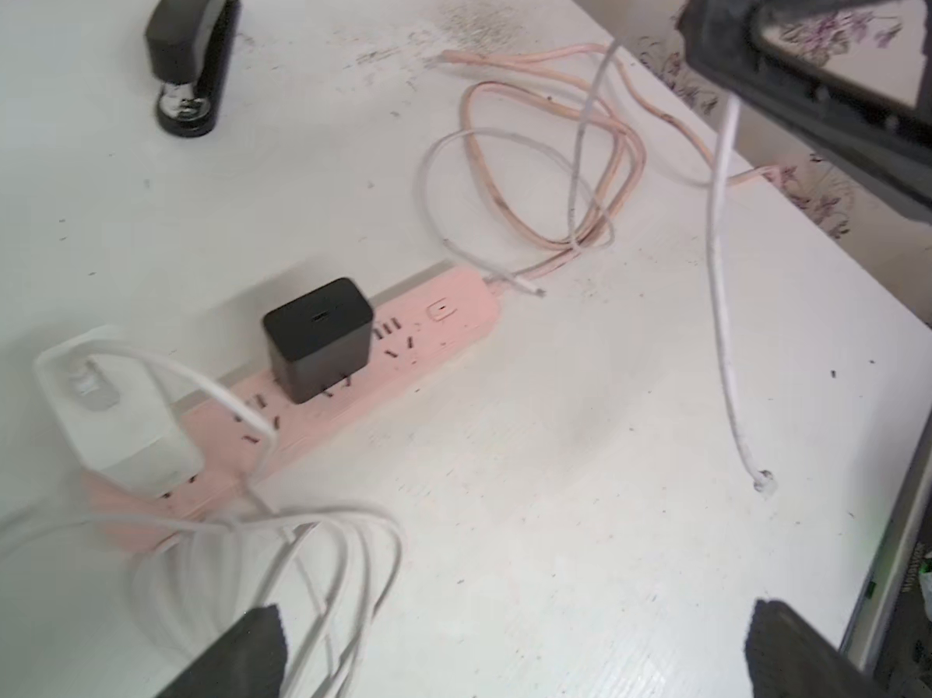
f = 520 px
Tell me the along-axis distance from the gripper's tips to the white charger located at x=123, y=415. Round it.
4 inches in the pointing direction.
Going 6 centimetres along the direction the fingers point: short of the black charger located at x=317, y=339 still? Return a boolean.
true
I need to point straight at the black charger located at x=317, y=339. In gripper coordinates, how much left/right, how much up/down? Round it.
Move 4 inches left and 1 inch down.
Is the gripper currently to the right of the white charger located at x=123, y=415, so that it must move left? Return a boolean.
true
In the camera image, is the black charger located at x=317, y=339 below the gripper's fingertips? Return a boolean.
False.
